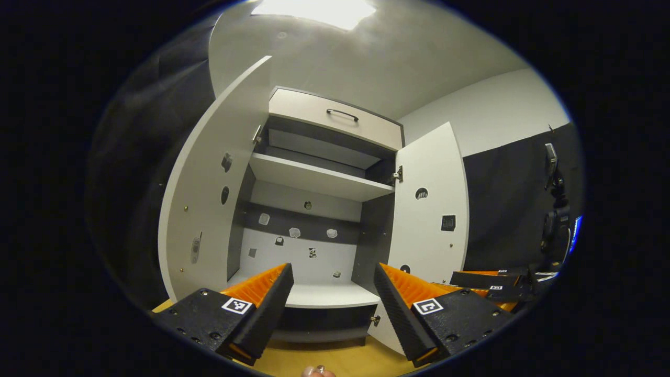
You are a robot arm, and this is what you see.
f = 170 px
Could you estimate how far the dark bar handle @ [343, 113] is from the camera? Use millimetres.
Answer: Roughly 510 millimetres.
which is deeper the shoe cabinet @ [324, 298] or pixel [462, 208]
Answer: The shoe cabinet @ [324, 298].
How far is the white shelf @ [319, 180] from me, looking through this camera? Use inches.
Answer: Roughly 21.2 inches.
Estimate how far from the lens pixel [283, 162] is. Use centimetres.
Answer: Roughly 40.8 centimetres.
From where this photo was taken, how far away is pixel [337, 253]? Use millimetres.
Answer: Roughly 715 millimetres.
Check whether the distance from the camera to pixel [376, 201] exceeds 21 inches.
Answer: Yes.
